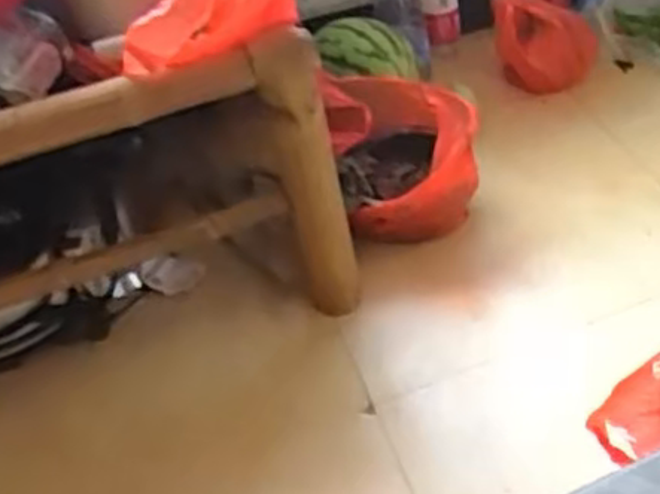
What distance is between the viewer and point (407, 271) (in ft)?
5.083

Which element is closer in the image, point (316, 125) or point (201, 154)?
point (316, 125)

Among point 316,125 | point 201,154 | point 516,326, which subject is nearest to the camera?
point 316,125

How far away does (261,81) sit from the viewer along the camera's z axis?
47.00 inches

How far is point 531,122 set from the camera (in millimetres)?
1766

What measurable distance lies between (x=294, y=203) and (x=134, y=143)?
19.86 inches

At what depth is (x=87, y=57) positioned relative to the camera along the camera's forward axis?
4.011ft

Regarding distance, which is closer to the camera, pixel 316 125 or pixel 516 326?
pixel 316 125

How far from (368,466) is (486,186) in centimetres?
54.8

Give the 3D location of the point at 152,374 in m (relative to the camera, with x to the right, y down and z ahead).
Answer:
(-0.240, 0.175, 1.479)

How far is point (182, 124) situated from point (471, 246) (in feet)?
1.755

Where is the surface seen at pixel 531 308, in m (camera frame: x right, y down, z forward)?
(0.292, 0.089, 1.412)

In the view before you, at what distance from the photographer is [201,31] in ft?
3.985

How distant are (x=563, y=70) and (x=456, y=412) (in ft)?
2.224

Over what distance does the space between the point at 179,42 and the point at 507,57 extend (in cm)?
71.1

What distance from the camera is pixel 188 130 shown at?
5.665ft

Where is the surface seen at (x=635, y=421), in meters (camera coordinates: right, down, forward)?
(0.211, 0.121, 0.668)

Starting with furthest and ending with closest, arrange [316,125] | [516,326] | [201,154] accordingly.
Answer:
[201,154] → [516,326] → [316,125]

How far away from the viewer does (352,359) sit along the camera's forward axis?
1430 mm

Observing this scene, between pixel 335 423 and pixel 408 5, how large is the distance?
0.820 metres

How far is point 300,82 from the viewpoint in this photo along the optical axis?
1215 mm

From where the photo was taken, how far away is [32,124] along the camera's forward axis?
1.217 meters

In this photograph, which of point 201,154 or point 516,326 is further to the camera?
point 201,154
